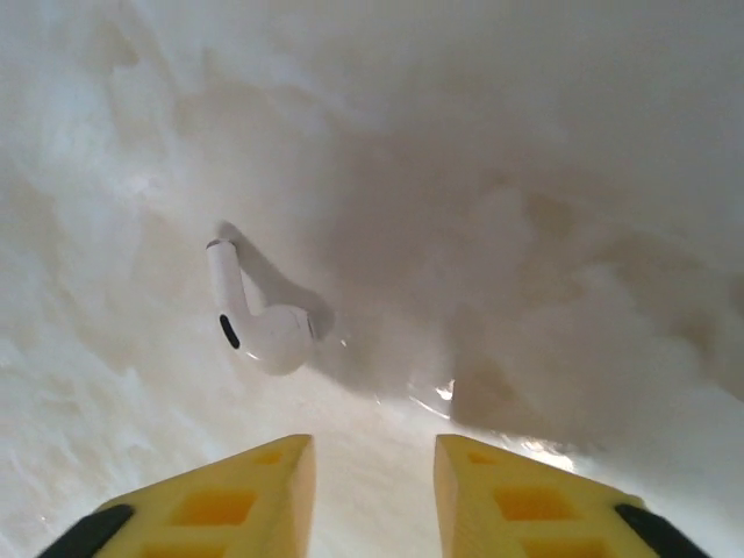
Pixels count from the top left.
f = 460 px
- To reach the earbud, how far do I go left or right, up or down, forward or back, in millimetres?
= 21 left / 20 up / 13 forward
